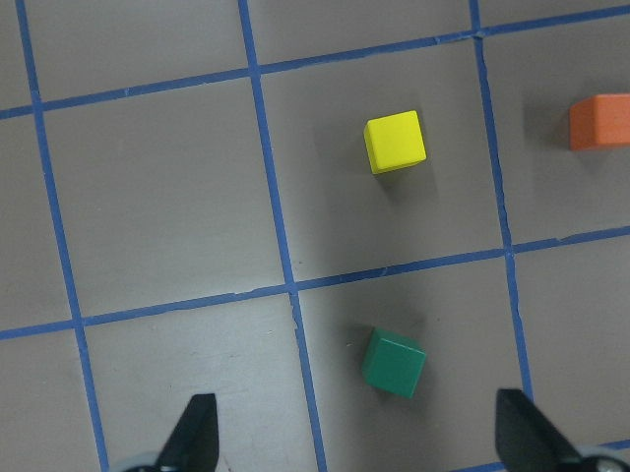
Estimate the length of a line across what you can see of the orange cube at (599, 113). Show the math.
Physical size ≈ 5.3 cm
Opposite edges: (599, 94), (599, 148)
Size in the image = 148 − 94 = 54 px
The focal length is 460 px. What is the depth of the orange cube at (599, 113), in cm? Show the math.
Distance = focal length × physical size / size in the image = 460 × 5.3 / 54 = 45.1 cm
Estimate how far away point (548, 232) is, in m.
0.499
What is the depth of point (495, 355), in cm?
50.5
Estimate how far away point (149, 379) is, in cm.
50.5
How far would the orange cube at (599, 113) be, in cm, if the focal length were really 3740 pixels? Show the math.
Distance = focal length × physical size / size in the image = 3740 × 5.3 / 54 = 367.1 cm
